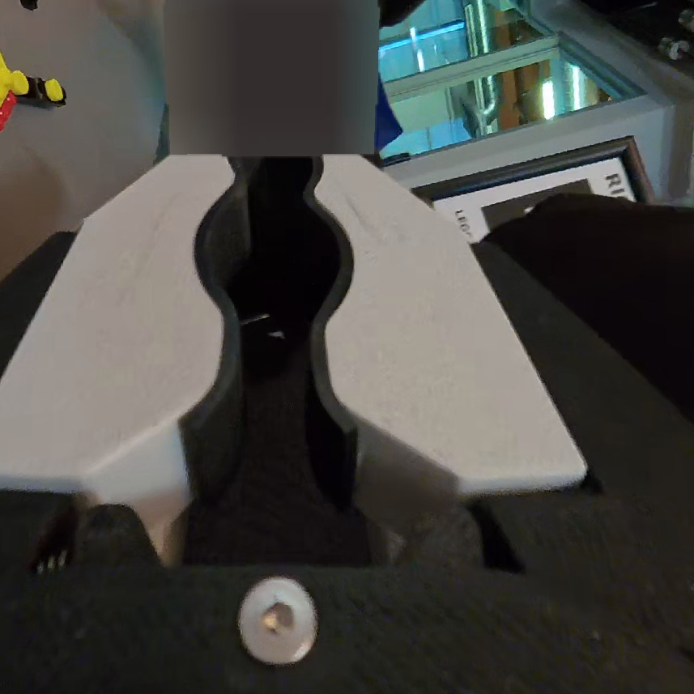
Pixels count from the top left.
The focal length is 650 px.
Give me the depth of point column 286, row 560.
217 millimetres
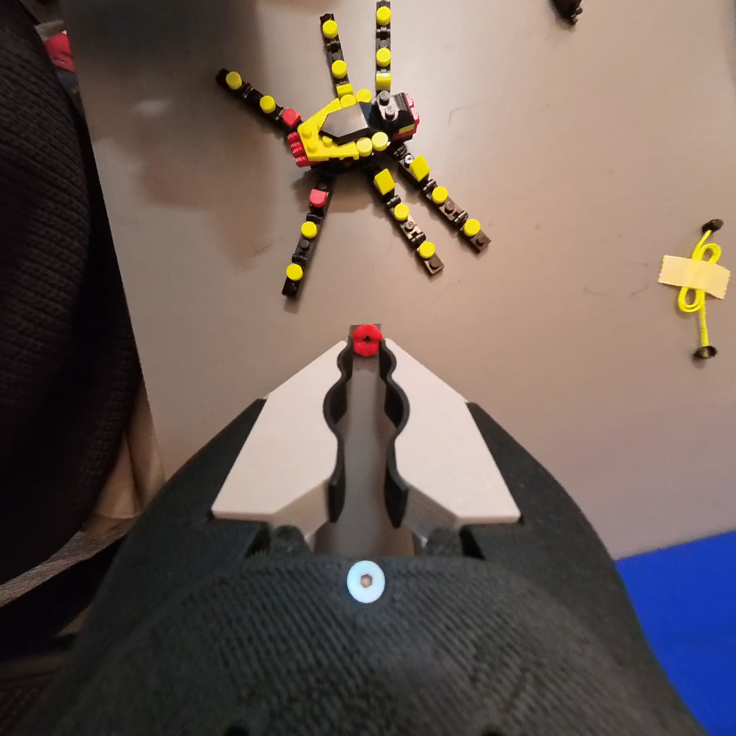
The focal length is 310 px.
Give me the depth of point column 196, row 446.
164 millimetres
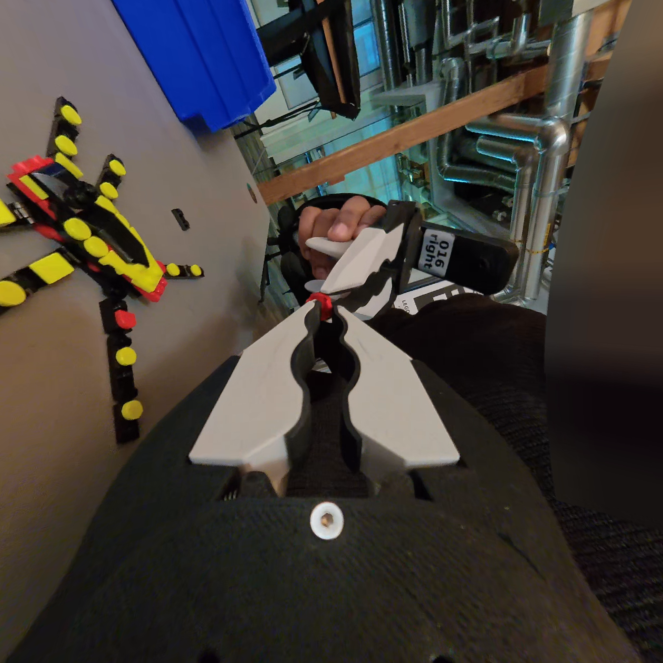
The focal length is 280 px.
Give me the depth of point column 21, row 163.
99 millimetres
